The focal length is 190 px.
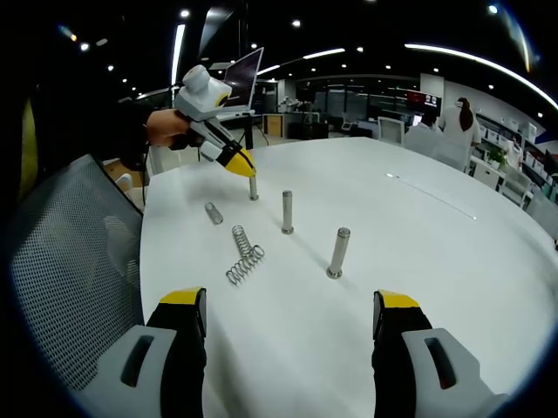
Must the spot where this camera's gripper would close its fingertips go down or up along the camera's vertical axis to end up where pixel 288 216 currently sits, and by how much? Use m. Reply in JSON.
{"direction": "up", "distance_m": 0.056}

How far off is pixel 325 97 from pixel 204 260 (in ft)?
18.672

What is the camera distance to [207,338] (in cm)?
12.2

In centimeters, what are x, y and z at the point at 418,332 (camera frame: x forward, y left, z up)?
(4.8, -5.3, -4.8)

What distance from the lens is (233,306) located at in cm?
15.4

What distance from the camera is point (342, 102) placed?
14.188ft

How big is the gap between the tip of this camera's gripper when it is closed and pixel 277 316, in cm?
4.0

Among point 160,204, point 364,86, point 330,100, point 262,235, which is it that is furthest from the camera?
point 330,100

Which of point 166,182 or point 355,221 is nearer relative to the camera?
point 355,221

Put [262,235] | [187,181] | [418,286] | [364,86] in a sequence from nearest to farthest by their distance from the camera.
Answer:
1. [418,286]
2. [262,235]
3. [187,181]
4. [364,86]

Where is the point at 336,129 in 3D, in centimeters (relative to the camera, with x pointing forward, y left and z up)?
(472.9, -142.3, 234.8)

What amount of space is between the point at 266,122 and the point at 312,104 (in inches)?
56.77

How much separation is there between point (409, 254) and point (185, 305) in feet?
0.822

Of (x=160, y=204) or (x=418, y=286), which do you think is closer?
(x=418, y=286)

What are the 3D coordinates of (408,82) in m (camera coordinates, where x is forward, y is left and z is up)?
(2.934, -3.031, 3.214)

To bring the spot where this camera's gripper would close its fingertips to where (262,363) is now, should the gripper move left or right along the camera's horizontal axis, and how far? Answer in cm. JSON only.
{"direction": "left", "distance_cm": 2.2}

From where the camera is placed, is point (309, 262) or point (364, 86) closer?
point (309, 262)

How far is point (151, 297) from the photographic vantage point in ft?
0.484

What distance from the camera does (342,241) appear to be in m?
0.157

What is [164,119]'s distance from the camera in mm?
211

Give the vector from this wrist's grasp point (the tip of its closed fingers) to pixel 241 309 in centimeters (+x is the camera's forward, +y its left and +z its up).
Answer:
(2.6, 4.5, -2.9)

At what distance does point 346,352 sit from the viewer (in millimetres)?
112

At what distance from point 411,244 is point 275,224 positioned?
203mm

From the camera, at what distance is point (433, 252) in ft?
0.655

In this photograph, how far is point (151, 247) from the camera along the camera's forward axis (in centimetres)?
21.6

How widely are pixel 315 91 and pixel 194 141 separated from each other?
5785 mm

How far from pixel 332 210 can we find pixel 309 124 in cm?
489.3
